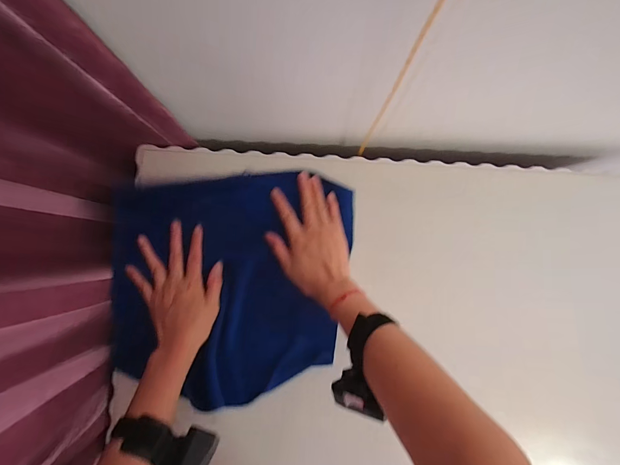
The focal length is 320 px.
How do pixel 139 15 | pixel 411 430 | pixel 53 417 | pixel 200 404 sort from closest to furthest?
1. pixel 411 430
2. pixel 53 417
3. pixel 139 15
4. pixel 200 404

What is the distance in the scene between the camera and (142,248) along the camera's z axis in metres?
0.45

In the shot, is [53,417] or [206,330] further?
[206,330]

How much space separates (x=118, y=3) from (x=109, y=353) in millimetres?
434

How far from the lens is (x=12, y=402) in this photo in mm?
285

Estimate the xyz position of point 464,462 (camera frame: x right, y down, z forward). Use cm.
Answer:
(11.2, 16.6, 23.4)

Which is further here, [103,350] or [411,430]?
[103,350]

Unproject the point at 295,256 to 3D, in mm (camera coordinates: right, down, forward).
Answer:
(-20, 33, 446)

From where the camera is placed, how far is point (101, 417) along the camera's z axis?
42.2 centimetres

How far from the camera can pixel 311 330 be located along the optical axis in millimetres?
462

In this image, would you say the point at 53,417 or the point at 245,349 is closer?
the point at 53,417

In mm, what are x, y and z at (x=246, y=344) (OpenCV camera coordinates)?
(-89, 158, 456)

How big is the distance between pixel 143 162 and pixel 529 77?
85.7cm

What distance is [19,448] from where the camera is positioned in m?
0.28

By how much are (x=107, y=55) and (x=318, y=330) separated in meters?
0.40

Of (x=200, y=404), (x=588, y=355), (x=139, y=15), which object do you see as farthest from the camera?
(x=588, y=355)

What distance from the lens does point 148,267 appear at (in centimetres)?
45.1

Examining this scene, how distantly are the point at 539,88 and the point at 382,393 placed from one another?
0.79 metres

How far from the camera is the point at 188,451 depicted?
1.103ft

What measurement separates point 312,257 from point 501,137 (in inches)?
24.57

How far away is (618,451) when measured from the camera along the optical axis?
0.51 m

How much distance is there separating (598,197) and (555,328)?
0.26 meters

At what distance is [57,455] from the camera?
1.078ft
